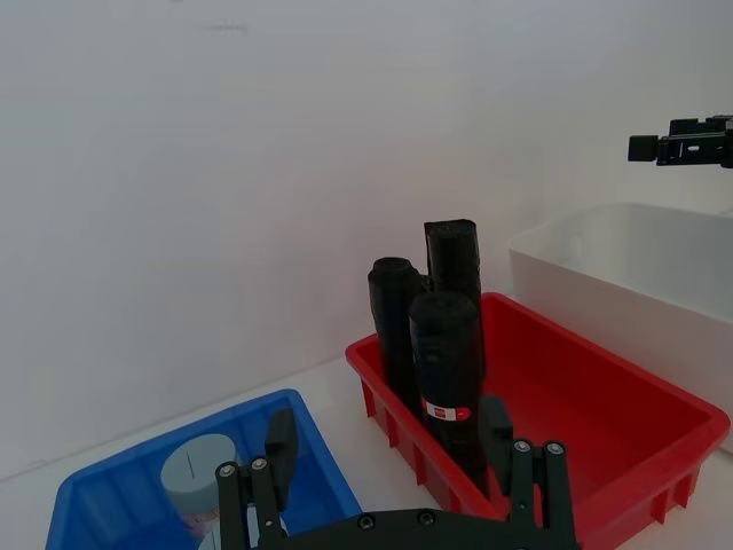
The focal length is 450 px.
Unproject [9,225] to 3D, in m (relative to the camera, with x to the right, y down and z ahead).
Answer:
(-0.283, -0.034, 0.353)

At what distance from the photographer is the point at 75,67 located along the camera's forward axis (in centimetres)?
34.2

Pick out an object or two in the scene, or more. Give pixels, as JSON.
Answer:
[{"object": "narrow red-and-white band", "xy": [441, 411]}]

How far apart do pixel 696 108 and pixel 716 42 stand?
0.088 m

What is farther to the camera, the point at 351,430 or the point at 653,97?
the point at 653,97

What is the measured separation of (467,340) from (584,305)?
0.629 ft

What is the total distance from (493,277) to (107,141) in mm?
453

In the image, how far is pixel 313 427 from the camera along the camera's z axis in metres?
0.324

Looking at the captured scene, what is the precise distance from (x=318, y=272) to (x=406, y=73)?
0.222 metres

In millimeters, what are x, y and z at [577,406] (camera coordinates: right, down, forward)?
(180, 118, 385)

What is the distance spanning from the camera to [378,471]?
36.7cm

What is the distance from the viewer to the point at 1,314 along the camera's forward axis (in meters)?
0.368

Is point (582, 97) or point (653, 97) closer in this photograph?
point (582, 97)

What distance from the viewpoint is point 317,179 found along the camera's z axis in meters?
0.451

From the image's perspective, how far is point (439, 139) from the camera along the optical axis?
1.629 ft

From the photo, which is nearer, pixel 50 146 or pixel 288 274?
pixel 50 146

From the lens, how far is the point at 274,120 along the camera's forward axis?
0.416m

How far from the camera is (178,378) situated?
1.468 feet
